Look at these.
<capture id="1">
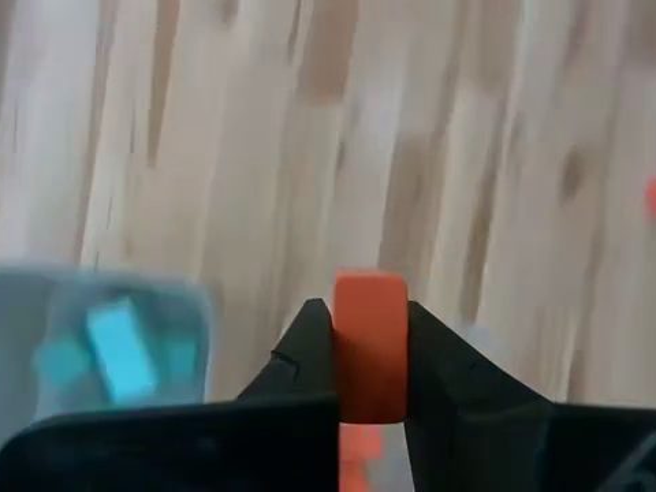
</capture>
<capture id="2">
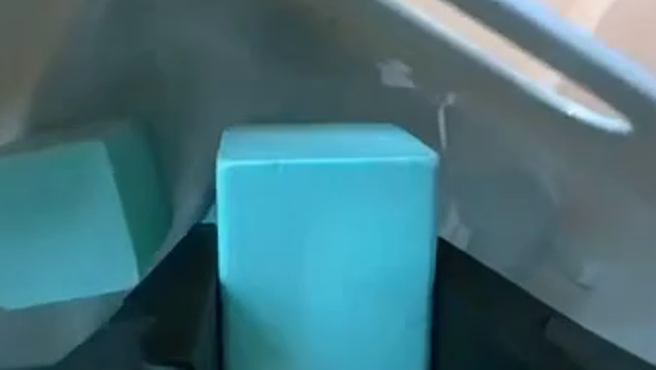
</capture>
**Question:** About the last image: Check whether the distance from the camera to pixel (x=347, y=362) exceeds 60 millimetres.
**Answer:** yes

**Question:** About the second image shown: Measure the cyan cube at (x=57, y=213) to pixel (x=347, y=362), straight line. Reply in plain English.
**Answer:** Roughly 62 millimetres in a straight line.

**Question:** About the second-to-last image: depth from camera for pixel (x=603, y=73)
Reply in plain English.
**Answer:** It's about 365 millimetres away.

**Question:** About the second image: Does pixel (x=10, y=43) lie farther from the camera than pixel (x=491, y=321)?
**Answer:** yes

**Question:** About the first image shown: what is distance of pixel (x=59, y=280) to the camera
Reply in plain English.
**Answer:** 318 millimetres from the camera.

